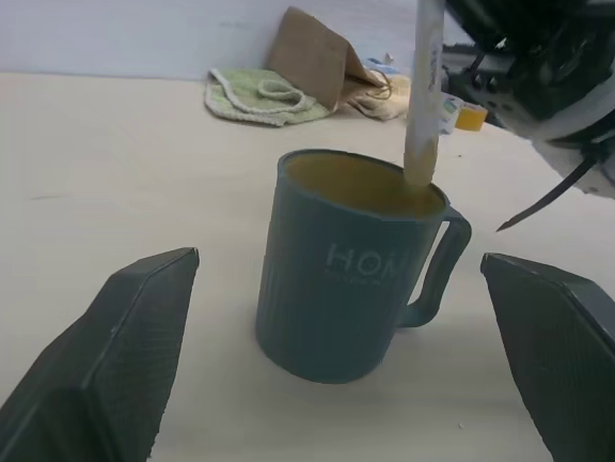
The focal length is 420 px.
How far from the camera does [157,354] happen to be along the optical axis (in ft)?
0.249

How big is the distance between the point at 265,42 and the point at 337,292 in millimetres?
668

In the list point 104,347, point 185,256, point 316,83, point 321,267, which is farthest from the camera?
point 316,83

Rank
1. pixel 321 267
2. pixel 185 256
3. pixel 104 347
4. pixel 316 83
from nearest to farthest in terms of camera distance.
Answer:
1. pixel 104 347
2. pixel 185 256
3. pixel 321 267
4. pixel 316 83

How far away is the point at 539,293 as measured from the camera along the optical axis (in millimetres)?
78

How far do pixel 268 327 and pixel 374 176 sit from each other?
0.090 metres

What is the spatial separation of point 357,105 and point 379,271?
0.555 metres

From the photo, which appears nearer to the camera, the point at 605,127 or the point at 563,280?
the point at 563,280

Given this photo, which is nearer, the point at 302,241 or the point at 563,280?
the point at 563,280

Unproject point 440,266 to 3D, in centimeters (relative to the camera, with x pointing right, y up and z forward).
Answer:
(6.5, -1.8, 20.5)

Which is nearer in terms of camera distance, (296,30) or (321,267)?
(321,267)

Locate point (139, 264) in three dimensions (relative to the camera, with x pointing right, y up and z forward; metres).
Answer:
(-0.032, -0.006, 0.081)

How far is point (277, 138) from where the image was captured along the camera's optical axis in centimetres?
52.0

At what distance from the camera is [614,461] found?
0.059 m

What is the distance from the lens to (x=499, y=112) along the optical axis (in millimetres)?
221

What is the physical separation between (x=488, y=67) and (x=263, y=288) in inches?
6.04

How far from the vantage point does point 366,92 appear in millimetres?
654

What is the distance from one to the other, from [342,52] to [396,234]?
1.687 ft

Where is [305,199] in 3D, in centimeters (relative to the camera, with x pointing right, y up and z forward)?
(-0.1, 1.2, 16.3)

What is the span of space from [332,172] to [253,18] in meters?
0.602

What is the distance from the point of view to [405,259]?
0.562 ft

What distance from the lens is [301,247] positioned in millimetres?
173

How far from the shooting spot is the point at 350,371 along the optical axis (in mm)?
200
